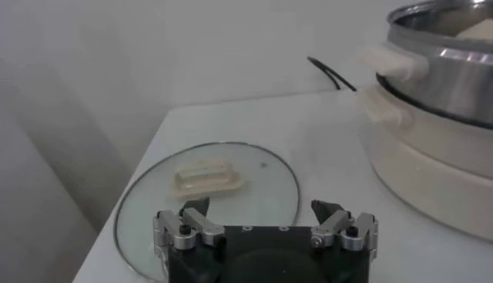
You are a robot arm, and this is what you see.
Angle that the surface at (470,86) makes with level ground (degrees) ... 88
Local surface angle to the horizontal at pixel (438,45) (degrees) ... 65
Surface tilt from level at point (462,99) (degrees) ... 88
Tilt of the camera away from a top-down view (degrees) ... 55
